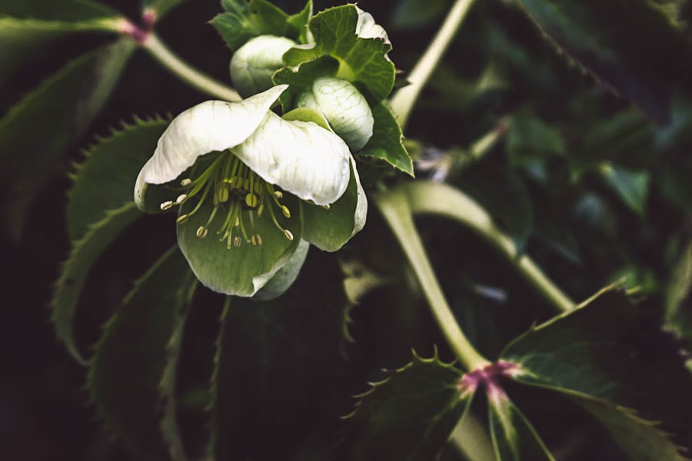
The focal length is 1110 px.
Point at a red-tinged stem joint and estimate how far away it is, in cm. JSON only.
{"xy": [488, 379], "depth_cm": 22.5}
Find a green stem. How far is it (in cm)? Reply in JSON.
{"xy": [426, 274], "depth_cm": 22.8}
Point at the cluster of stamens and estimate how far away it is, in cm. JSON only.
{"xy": [231, 200], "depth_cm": 20.5}
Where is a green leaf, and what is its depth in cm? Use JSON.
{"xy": [83, 268], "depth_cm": 22.8}
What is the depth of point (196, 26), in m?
0.301
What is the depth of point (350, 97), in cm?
19.3
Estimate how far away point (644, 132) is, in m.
0.297
